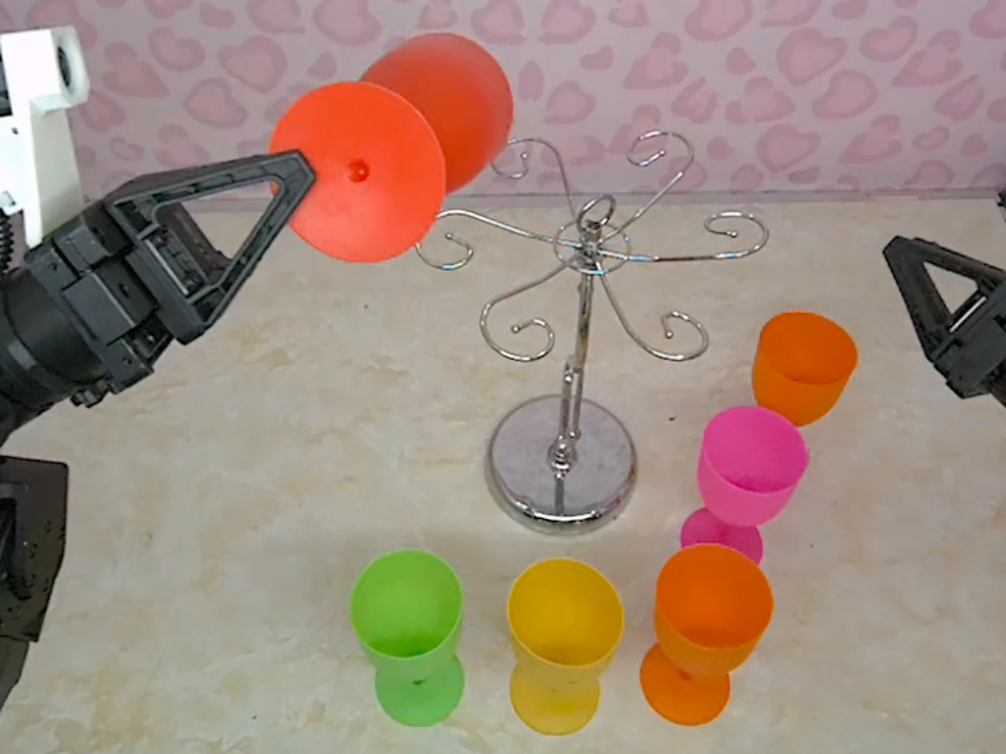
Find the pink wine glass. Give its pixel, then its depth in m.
(751, 463), 0.876 m
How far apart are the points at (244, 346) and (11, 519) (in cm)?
66.9
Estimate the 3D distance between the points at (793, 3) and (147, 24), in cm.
67.4
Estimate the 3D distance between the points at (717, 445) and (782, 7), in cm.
49.4
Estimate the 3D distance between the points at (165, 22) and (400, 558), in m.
0.629
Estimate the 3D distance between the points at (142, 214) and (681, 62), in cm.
82.5
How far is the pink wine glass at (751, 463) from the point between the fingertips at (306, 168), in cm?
57.8
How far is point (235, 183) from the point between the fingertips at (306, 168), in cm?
3.0
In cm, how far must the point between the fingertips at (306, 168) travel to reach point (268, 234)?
3.2
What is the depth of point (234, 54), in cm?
110.0
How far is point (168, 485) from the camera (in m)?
0.998
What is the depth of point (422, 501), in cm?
98.2
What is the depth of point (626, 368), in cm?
107.3
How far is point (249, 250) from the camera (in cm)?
42.6
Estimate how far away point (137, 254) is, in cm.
42.8
